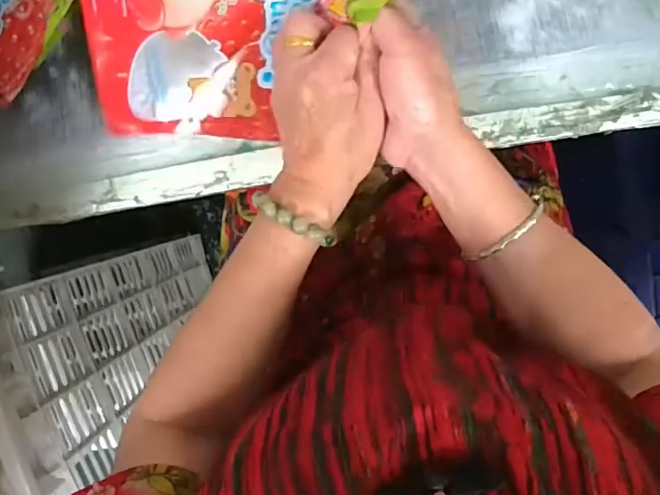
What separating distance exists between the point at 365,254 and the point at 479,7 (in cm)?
22.9

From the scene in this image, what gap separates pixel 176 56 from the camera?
35.7 cm

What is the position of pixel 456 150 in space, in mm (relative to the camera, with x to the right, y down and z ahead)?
(68, -51, 290)

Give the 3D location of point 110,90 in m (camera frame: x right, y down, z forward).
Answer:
(-0.158, -0.110, 0.363)

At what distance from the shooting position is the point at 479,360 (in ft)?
0.837

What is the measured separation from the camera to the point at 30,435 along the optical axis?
1.496ft

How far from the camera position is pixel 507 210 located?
29.2 centimetres

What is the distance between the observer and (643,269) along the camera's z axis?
0.633m

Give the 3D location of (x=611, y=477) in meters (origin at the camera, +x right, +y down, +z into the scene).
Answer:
(0.104, 0.088, 0.174)

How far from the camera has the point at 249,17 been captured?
346 mm

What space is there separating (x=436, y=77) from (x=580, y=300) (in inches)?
5.78

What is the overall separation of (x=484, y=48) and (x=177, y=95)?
0.226 m

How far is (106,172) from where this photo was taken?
408 mm

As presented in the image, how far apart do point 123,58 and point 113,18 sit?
33mm

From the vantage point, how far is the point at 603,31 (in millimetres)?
360

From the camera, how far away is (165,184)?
405 mm
